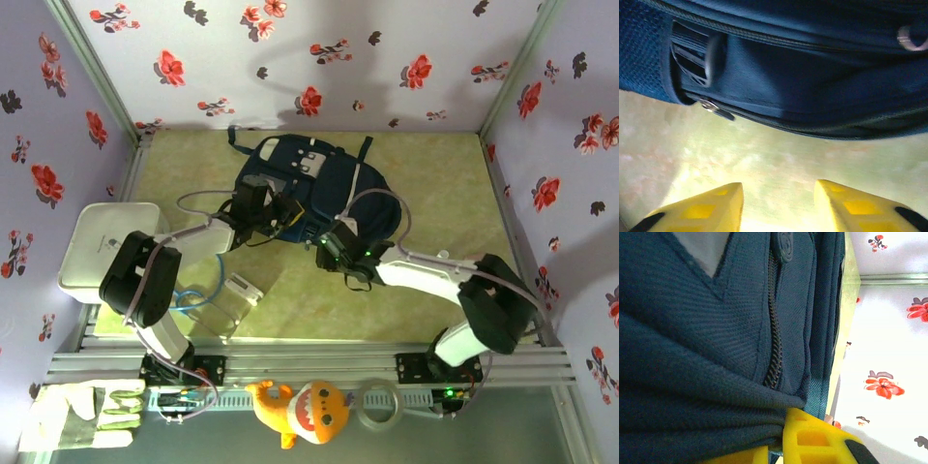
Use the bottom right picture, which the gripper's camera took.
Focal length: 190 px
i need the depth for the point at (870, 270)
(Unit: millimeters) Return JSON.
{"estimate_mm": 643}
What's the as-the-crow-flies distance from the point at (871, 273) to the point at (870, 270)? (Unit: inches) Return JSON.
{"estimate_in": 0.9}
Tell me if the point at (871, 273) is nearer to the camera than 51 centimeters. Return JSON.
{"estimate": false}
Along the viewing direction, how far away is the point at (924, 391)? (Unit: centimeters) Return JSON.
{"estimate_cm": 56.2}
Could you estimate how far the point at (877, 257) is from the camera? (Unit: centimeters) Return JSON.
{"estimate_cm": 57.2}
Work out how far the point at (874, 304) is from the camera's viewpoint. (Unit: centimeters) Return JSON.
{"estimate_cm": 67.8}
